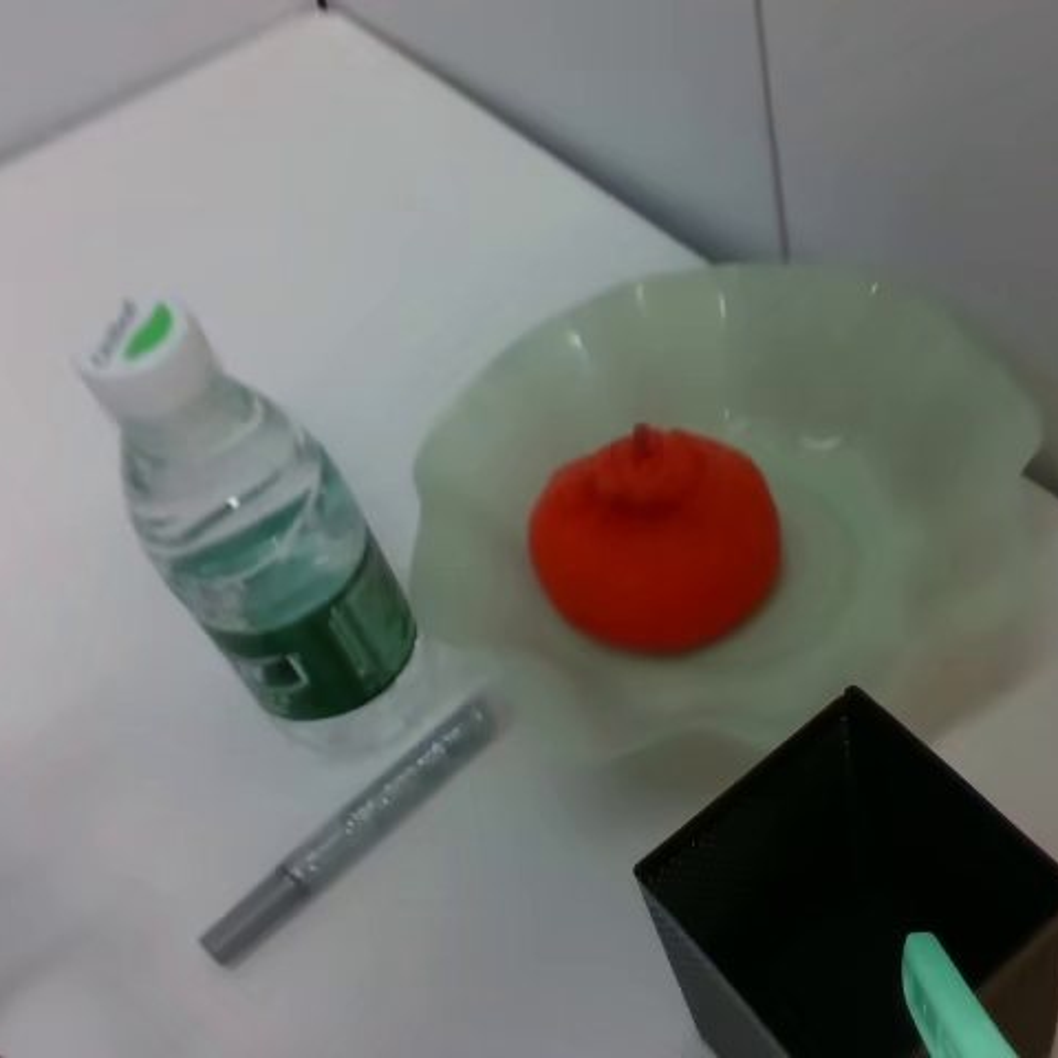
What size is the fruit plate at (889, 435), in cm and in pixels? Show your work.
Physical size ≈ 20.0 cm
Opposite edges: (420, 528), (1018, 488)
Size in pixels = √((1018 - 420)² + (528 - 488)²) = 599 px
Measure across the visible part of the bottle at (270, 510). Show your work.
Physical size ≈ 5.9 cm
Opposite edges: (167, 585), (334, 466)
Size in pixels = √((334 - 167)² + (585 - 466)²) = 205 px
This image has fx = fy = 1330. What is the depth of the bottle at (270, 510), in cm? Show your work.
Distance from the camera = focal length · physical size / size in pixels = 1330 · 5.9 / 205 = 38.3 cm
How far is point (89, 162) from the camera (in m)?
0.727
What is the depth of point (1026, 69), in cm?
40.1
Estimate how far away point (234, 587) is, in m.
0.387
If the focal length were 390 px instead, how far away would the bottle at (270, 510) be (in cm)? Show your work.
Distance from the camera = focal length · physical size / size in pixels = 390 · 5.9 / 205 = 11.2 cm
